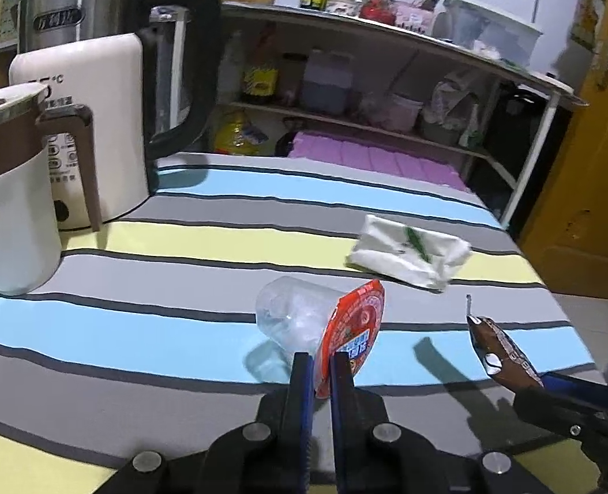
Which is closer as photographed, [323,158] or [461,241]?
[461,241]

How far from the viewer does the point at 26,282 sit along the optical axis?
0.20m

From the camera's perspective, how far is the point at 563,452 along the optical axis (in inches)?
6.10

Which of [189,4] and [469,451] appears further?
[189,4]

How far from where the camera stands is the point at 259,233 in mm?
298

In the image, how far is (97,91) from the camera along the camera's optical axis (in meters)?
0.22

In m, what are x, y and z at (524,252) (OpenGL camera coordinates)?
(0.753, -0.010, -1.049)

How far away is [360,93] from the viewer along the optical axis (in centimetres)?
113.0

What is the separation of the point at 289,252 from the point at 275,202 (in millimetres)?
76

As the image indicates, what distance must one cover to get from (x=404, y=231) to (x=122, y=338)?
8.03 inches

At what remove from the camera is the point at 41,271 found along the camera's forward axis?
0.680 feet

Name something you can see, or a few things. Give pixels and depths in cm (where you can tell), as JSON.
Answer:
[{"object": "steel kettle", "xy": [109, 69], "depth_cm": 21.7}, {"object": "clear plastic cup", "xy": [293, 314]}, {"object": "sachet", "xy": [498, 354], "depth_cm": 15.9}]

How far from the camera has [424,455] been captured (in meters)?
0.07

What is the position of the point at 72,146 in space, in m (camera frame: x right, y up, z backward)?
(-0.184, 0.082, -0.230)

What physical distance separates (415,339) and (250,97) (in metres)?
1.08

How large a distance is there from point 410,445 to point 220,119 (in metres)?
1.32

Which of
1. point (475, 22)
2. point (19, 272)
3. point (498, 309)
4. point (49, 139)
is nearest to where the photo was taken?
point (19, 272)

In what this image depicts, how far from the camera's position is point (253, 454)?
0.07 m
